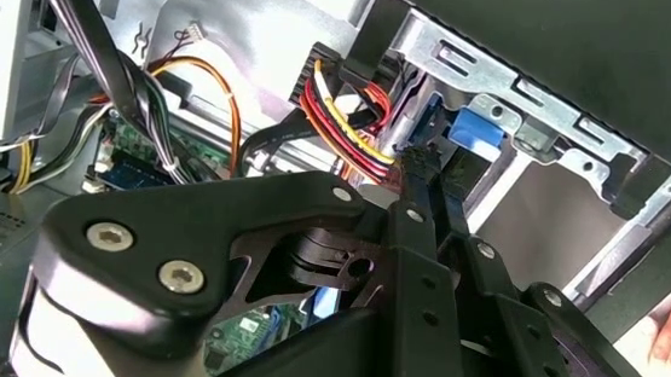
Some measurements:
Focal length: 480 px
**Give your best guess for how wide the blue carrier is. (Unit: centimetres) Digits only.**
1

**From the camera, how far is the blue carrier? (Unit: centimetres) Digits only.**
15

